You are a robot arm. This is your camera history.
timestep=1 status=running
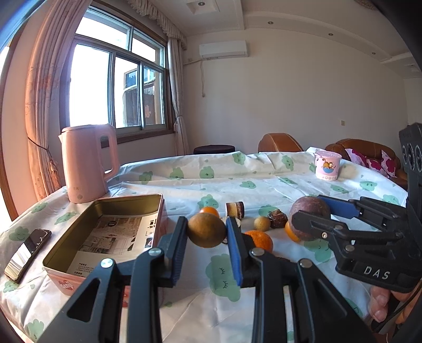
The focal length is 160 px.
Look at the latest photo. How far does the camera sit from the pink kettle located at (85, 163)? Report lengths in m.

around 0.347 m

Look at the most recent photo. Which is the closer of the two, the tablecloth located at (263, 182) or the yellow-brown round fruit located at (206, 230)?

the yellow-brown round fruit

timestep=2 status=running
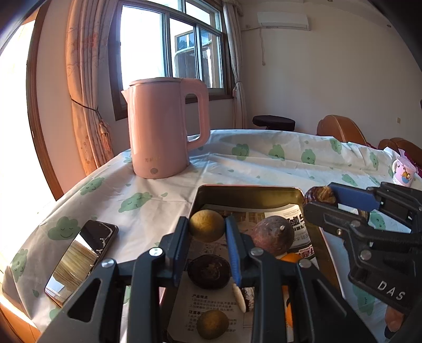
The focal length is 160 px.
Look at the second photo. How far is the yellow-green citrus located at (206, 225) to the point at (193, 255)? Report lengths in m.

around 0.088 m

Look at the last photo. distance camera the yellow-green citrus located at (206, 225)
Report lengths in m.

around 0.108 m

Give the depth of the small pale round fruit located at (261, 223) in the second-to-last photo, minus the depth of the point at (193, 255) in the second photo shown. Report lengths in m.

0.056 m

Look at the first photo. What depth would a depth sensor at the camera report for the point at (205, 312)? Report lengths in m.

around 0.117 m

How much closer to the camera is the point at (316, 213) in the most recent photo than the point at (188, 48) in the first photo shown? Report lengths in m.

2.043 m

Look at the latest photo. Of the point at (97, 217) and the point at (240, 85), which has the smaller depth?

the point at (97, 217)

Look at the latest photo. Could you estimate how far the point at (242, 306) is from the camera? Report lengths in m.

around 0.105 m

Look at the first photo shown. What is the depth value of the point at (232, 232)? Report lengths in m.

around 0.097 m

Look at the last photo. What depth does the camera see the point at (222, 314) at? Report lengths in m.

around 0.098 m

